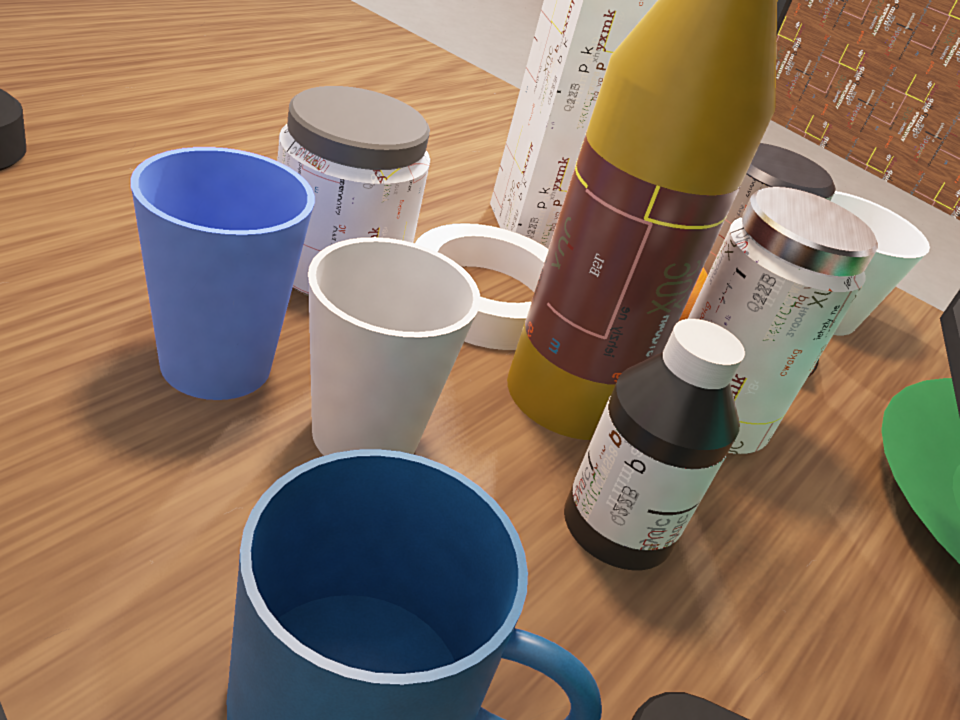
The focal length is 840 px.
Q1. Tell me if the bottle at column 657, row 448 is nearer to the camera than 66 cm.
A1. Yes

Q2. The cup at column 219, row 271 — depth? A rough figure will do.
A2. Approx. 36 cm

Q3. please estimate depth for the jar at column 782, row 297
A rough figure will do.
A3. Approx. 41 cm

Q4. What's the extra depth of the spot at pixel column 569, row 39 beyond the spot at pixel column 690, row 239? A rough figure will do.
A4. Approx. 13 cm

